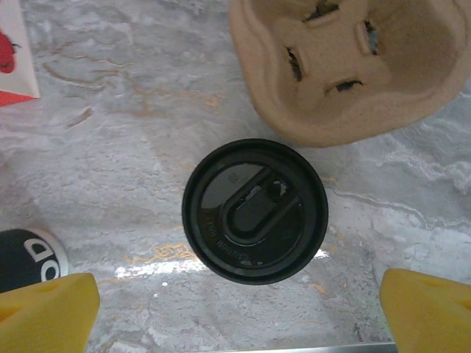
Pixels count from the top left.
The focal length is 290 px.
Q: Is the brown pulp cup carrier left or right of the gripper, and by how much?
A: 0.061 meters to the right
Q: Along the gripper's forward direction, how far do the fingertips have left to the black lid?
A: about 0.072 meters
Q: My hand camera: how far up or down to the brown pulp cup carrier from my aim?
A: 0.055 meters up
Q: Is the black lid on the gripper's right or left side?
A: right
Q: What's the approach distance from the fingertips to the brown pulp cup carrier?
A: about 0.111 meters
